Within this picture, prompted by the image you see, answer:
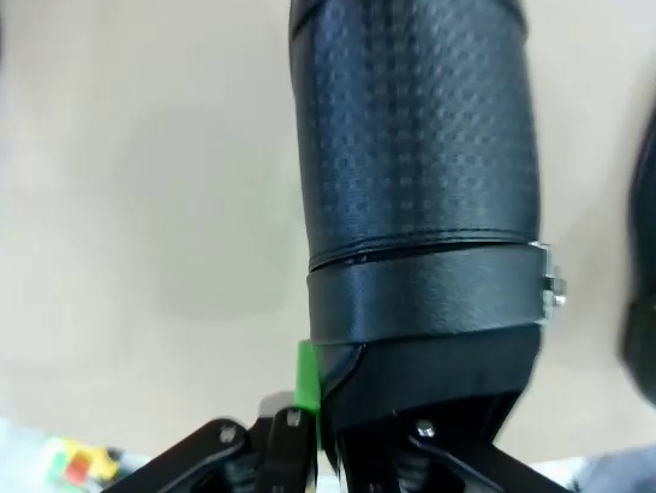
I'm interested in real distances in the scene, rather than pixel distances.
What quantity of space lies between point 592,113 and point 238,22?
0.787 feet

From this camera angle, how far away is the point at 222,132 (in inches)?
10.50

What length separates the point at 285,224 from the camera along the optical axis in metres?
0.29

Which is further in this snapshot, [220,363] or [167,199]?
[220,363]

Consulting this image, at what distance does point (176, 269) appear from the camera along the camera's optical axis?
0.31 metres

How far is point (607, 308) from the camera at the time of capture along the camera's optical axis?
0.31m

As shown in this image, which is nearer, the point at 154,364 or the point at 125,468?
the point at 154,364

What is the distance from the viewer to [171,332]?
0.33 m

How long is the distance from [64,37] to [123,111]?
0.244 feet

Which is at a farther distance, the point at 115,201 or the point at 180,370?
the point at 180,370

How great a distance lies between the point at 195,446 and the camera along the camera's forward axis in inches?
3.49

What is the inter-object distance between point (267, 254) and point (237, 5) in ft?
0.55

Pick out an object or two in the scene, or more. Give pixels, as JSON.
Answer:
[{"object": "shoe", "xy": [417, 177]}]

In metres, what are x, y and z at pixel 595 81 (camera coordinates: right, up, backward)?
(0.180, 0.111, -0.240)

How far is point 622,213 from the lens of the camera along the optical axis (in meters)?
0.28

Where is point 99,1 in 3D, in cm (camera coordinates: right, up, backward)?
(-15.3, 16.4, -23.1)

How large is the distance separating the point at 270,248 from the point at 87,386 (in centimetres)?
24.6

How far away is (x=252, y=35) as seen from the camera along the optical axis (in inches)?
9.52
